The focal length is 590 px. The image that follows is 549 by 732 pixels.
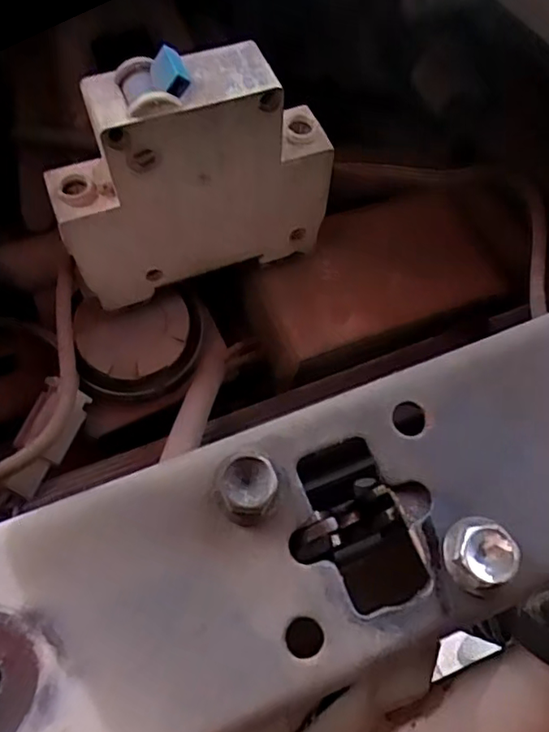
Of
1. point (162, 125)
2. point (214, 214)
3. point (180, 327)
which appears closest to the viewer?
point (162, 125)

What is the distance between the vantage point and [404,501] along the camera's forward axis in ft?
0.366

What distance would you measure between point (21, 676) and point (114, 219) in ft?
0.343

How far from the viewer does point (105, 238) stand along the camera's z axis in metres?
0.156

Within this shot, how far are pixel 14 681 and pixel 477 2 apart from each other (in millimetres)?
203

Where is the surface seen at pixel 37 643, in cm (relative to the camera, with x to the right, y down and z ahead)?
(-3.9, 4.6, 9.7)

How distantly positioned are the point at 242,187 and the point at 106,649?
116 mm

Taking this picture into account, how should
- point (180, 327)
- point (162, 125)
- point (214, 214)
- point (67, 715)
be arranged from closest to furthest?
point (67, 715) → point (162, 125) → point (214, 214) → point (180, 327)

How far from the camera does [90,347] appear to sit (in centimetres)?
18.5

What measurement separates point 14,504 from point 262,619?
0.311 ft

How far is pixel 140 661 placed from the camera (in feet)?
0.319

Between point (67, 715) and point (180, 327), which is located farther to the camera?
point (180, 327)

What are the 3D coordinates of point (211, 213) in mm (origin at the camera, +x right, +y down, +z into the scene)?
(-18, -43, 164)

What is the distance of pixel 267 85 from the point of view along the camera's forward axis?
136 mm

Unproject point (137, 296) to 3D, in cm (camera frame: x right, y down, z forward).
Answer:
(-4.2, -2.1, 18.1)

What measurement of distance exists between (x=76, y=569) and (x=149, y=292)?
3.90 inches

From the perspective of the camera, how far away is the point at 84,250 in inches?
6.16

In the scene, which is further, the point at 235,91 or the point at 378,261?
the point at 378,261

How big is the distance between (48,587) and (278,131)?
115 millimetres

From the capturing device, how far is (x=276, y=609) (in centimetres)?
10.1

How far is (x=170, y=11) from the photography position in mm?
180

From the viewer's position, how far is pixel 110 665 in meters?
0.097
